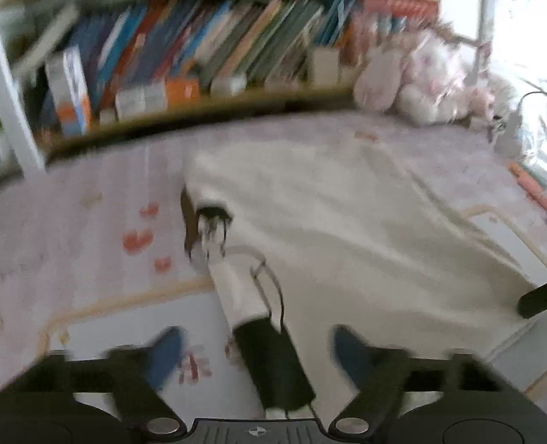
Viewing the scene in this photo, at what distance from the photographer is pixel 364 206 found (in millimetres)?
320

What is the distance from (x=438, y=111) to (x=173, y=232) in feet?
1.545

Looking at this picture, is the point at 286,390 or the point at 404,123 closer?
the point at 286,390

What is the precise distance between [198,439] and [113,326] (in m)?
0.207

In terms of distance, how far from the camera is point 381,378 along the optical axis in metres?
0.077

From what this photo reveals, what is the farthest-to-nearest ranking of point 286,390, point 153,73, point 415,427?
1. point 153,73
2. point 286,390
3. point 415,427

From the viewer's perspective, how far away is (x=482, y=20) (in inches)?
19.09

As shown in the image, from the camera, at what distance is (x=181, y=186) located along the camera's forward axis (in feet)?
1.235

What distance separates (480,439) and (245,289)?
0.214 m

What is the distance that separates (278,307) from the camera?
0.766 ft

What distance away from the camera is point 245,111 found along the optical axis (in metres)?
0.566

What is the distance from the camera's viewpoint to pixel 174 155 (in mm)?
443

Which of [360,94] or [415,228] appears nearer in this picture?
[415,228]

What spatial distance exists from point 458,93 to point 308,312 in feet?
1.702

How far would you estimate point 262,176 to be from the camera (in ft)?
1.108

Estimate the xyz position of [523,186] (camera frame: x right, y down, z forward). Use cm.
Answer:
(37.3, -6.4, 37.7)

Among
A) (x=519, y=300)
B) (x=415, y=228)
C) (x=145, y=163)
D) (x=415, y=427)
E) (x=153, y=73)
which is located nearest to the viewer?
(x=415, y=427)

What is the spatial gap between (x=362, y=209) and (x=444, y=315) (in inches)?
5.39

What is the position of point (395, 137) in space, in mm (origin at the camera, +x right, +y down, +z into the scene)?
(191, -135, 473)

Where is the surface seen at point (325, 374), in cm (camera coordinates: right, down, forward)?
(3.4, 9.7, 19.0)

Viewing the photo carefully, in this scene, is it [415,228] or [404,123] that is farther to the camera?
[404,123]

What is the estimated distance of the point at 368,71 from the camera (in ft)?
1.707

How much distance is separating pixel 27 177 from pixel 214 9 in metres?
0.435
